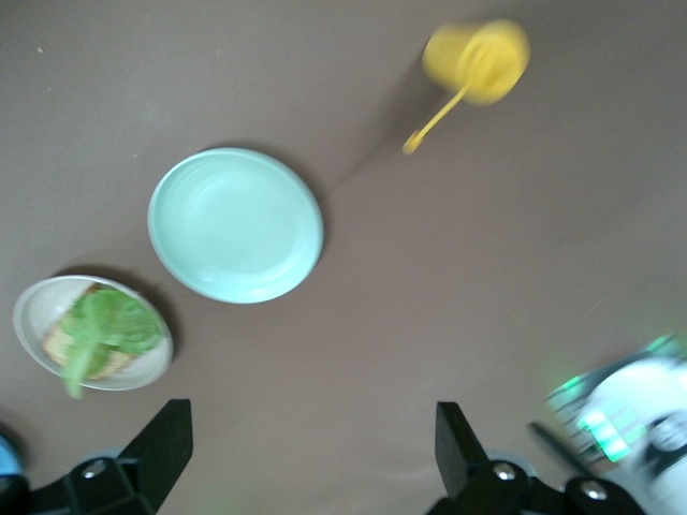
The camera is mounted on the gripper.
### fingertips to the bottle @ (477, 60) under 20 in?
Yes.

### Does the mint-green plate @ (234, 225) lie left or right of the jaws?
Relative to the gripper, the mint-green plate @ (234, 225) is on the left.

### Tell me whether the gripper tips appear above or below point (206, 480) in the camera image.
In the camera image, the gripper tips are above point (206, 480).

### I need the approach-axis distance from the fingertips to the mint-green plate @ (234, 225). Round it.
The gripper's remaining advance to be level with the mint-green plate @ (234, 225) is 35 cm.

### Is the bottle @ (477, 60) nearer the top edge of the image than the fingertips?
Yes.

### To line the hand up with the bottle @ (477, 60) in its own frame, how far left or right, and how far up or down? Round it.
In the end effector's frame, pointing the fingers straight at the bottle @ (477, 60) calls for a shift of 11 cm to the right and 19 cm up.

